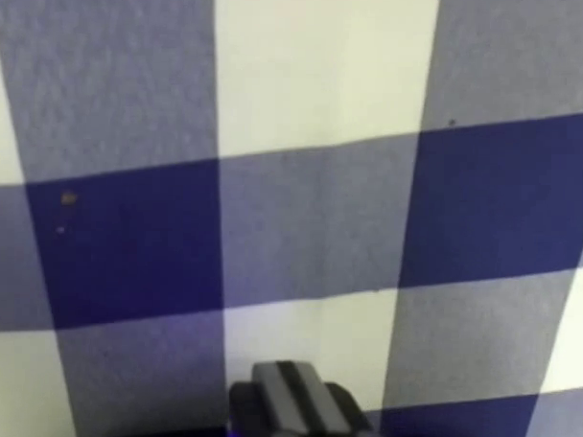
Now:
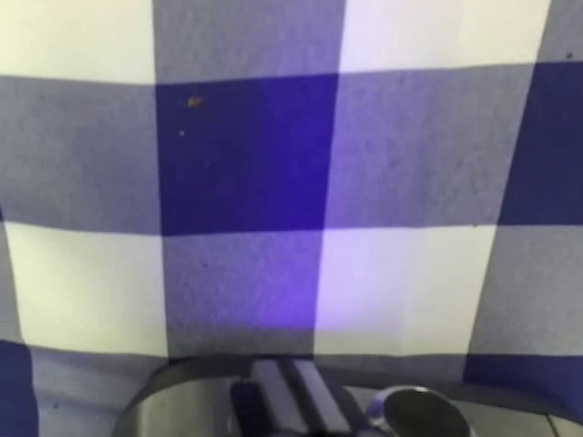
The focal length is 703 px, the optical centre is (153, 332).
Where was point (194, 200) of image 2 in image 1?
[83, 293]
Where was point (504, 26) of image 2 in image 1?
[384, 100]
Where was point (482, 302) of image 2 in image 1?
[393, 360]
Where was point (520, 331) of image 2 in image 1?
[431, 382]
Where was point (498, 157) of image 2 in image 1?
[391, 225]
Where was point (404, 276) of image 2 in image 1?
[312, 344]
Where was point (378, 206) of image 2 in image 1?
[277, 282]
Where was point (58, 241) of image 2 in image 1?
out of view
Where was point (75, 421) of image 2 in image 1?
out of view
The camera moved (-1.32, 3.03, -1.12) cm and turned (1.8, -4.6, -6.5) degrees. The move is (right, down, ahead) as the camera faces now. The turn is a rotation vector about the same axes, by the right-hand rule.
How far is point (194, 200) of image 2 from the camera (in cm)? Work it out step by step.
Match in image 1: (83, 293)
Lens distortion: small
With the camera's turn undone = (83, 293) rotated by (-1.8, 4.6, 6.5) degrees = (143, 311)
Parallax in y = 311 − 200 = 111 px
Pixels from centre = 311 − 332 = -21 px
Depth = (focal length × move down − pixels from centre × move ahead) / parallax = (703 × 3.03 − (-21) × (-1.12)) / 111 = (2130.09 − 23.52) / 111 = 2106.57 / 111 = 19.0 cm
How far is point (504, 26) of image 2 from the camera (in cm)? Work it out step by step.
Match in image 1: (384, 100)
Lens distortion: small
With the camera's turn undone = (384, 100) rotated by (-1.8, 4.6, 6.5) degrees = (470, 149)
Parallax in y = 149 − 26 = 123 px
Pixels from centre = 149 − 332 = -183 px
Depth = (focal length × move down − pixels from centre × move ahead) / parallax = (703 × 3.03 − (-183) × (-1.12)) / 123 = (2130.09 − 204.96) / 123 = 1925.13 / 123 = 15.7 cm
